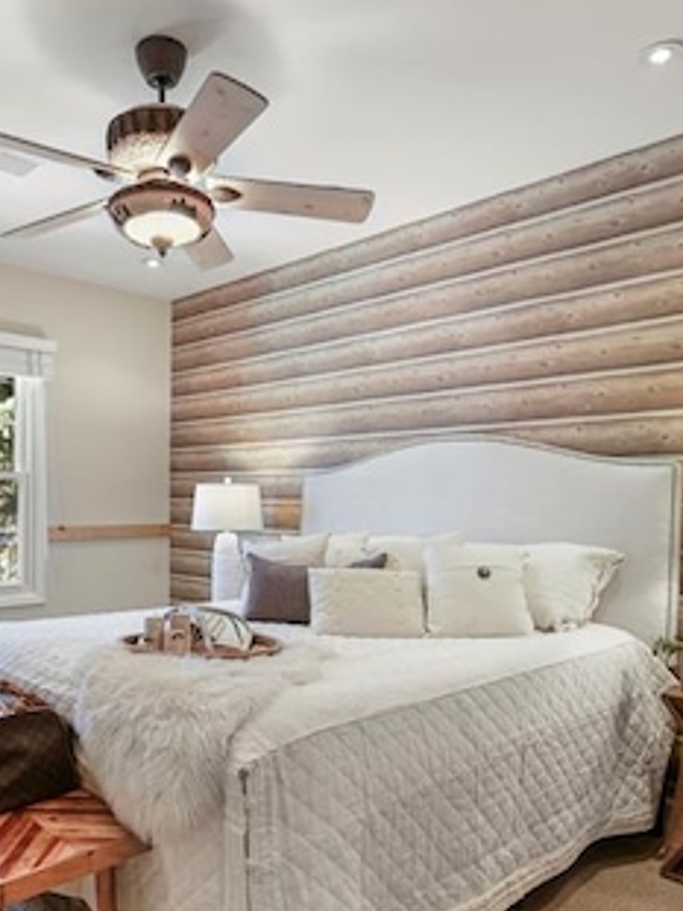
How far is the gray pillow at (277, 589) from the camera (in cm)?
316.8
